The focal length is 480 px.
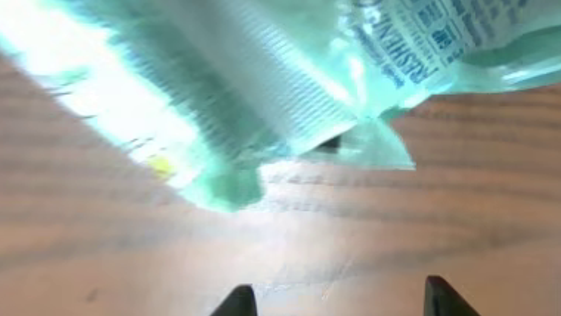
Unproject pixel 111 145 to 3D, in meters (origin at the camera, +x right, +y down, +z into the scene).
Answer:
(-0.039, -0.003, 0.116)

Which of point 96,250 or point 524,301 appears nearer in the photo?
point 96,250

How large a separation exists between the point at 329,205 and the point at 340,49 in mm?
72

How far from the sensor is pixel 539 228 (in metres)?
0.139

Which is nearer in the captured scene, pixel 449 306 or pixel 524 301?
pixel 449 306

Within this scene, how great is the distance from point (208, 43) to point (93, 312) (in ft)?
0.435

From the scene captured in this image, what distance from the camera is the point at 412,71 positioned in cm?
6.7

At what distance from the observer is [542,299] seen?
168 mm

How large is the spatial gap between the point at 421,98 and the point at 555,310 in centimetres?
14.8

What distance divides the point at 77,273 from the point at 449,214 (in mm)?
113

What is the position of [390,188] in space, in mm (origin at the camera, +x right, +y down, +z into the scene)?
(30, 8, 126)

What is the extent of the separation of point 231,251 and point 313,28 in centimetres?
9.5

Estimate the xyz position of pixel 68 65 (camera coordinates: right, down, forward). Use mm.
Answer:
(-29, -13, 69)

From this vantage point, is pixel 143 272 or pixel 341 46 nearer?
pixel 341 46

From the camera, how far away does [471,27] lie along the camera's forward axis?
0.215 ft

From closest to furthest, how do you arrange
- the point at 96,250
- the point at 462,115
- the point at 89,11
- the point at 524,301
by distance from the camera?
the point at 89,11, the point at 462,115, the point at 96,250, the point at 524,301

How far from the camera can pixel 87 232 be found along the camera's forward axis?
5.47 inches

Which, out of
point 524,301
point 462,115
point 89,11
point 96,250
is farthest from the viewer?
point 524,301

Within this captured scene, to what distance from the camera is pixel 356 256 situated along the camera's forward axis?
0.148 meters

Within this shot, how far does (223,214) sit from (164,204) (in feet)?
0.052

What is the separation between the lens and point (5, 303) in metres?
0.164

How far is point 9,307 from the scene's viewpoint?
0.546 feet

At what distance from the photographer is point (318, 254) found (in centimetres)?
14.7
